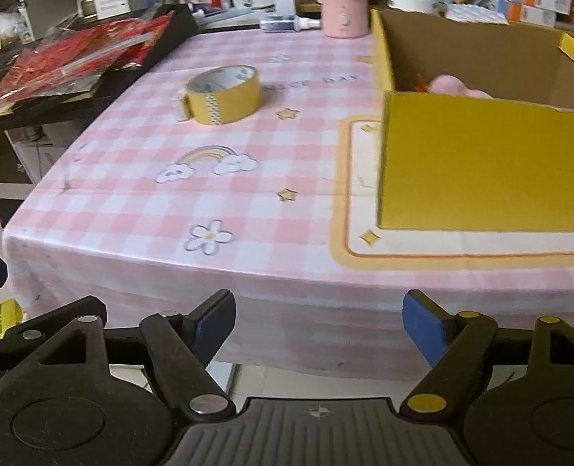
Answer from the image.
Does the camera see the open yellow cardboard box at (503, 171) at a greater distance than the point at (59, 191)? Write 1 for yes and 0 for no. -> 0
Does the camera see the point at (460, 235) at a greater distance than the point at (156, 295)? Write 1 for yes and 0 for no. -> 0
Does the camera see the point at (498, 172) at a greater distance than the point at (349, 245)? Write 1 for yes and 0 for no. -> 0
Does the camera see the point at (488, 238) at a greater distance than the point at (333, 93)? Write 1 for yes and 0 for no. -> 0
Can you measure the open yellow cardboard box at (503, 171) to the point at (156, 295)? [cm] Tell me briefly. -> Estimated: 30.5 centimetres.
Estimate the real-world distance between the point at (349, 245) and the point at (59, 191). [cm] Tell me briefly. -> About 33.7 centimetres, straight-line.
